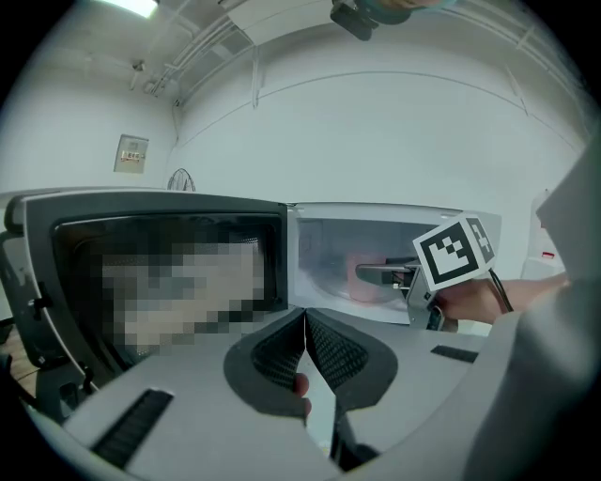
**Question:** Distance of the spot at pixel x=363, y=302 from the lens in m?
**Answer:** about 0.280 m

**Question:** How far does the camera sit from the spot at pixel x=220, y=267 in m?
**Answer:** about 0.177 m

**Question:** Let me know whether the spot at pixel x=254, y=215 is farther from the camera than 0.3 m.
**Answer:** no

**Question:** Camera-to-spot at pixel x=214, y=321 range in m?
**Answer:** about 0.173 m

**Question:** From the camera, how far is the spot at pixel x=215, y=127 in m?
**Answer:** about 1.165 m

